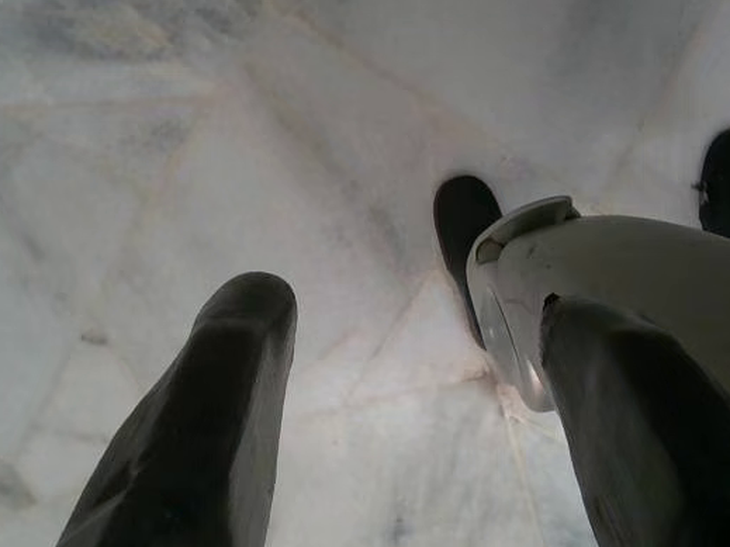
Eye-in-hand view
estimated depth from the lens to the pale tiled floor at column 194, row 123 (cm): 60.1
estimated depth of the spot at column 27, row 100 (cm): 61.2
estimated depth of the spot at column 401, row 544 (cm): 67.5
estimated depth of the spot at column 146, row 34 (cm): 58.8
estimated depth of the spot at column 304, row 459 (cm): 66.5
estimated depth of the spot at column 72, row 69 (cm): 60.1
